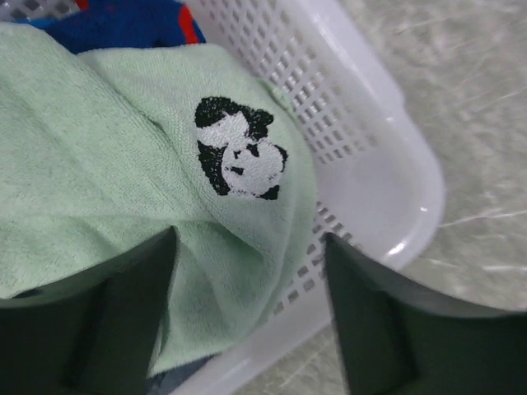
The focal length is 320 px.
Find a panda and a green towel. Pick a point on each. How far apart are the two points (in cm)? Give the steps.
Panda: at (242, 164), depth ≈ 16.6 cm
Green towel: at (127, 144), depth ≈ 16.3 cm
Difference across the image ≈ 5.9 cm
Depth difference = 16.6 - 16.3 = 0.3 cm
Straight-line distance = √(difference across the image² + depth difference²) = √(5.9² + 0.3²) = 5.9 cm
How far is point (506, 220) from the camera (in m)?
0.256
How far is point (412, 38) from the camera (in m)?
0.239
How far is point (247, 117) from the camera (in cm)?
16.6
